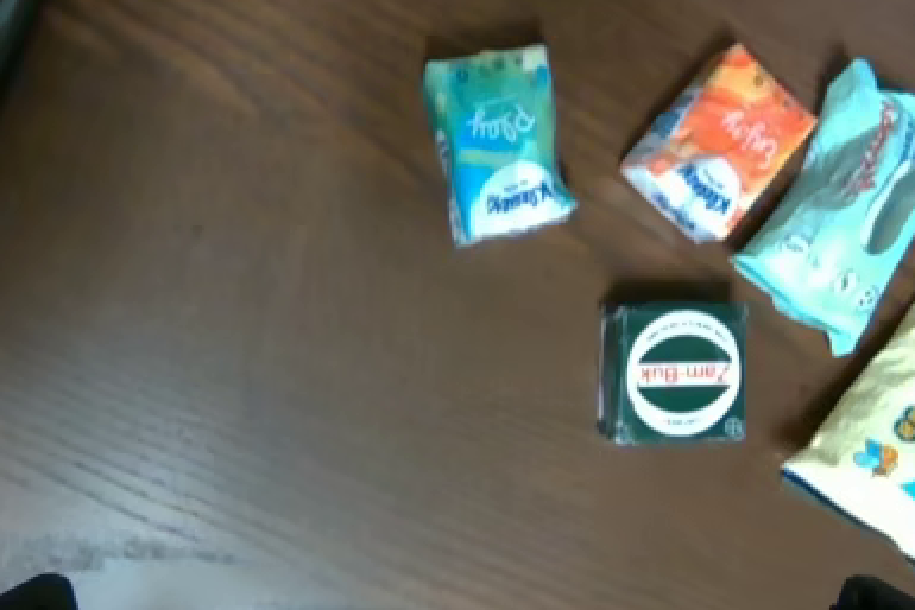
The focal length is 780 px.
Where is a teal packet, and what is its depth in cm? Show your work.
Location: (825, 252)
Opposite edges: (787, 314), (911, 95)
Span in the image = √((911 - 787)² + (314 - 95)²) = 252 px
Real span ≈ 11.6 cm
Distance = focal length × real span / span in the image = 780 × 11.6 / 252 = 35.9 cm
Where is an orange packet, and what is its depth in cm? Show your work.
Location: (714, 150)
Opposite edges: (661, 211), (778, 83)
Span in the image = √((778 - 661)² + (211 - 83)²) = 173 px
Real span ≈ 7.5 cm
Distance = focal length × real span / span in the image = 780 × 7.5 / 173 = 33.8 cm
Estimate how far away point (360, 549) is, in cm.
34.7
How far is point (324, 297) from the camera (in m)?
0.34
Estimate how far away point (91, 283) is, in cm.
31.9
